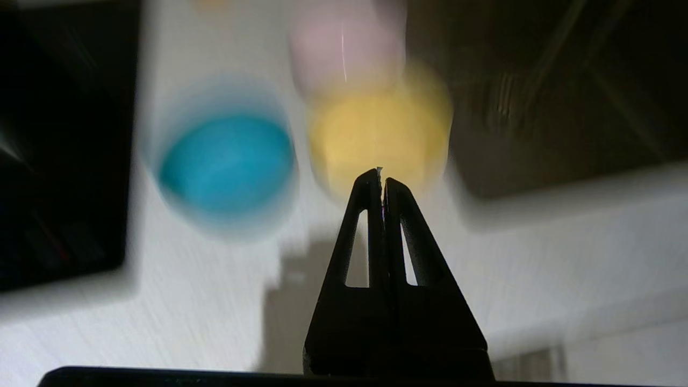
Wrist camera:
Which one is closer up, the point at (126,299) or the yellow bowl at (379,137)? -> point at (126,299)
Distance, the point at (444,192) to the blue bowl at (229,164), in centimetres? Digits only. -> 21.2
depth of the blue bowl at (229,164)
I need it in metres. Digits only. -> 0.346
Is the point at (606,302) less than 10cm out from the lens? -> no
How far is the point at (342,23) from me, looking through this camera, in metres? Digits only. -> 0.431
